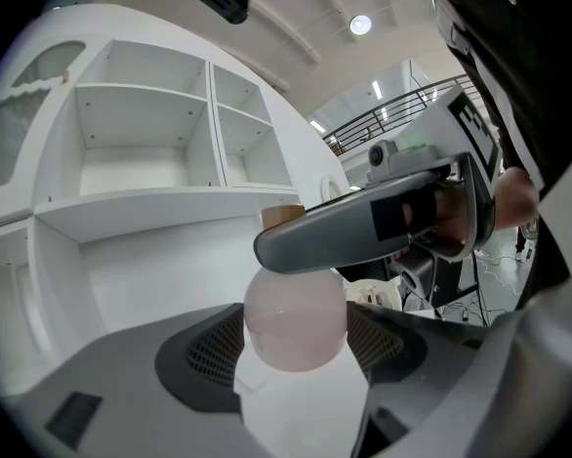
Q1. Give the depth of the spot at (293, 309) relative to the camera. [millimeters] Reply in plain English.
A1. Close to 69 mm.

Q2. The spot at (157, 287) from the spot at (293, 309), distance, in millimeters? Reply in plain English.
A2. It's about 510 mm.

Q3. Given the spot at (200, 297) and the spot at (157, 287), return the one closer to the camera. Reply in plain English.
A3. Should be the spot at (157, 287).

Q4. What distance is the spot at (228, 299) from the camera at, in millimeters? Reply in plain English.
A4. Maybe 512 mm.

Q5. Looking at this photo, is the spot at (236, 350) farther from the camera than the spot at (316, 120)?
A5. no

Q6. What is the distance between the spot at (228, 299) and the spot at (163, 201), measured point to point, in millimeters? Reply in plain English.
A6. I get 411 mm.

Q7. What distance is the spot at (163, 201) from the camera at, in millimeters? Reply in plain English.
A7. About 263 mm.

